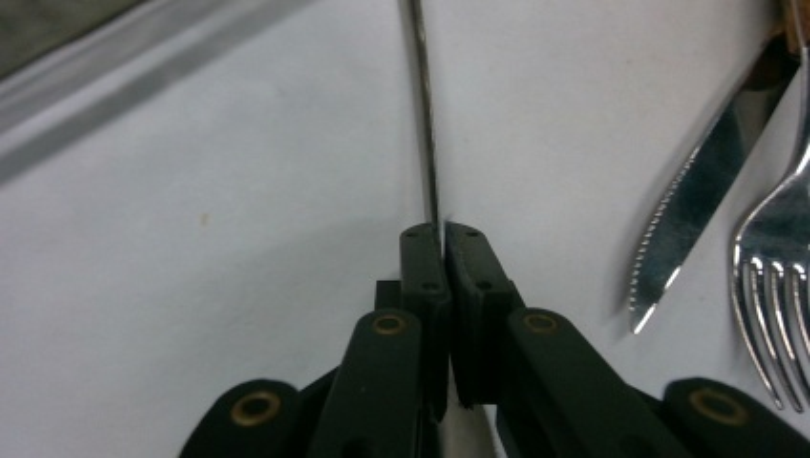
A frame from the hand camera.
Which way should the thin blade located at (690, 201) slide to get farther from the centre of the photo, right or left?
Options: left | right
right
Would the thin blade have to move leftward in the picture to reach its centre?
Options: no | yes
yes
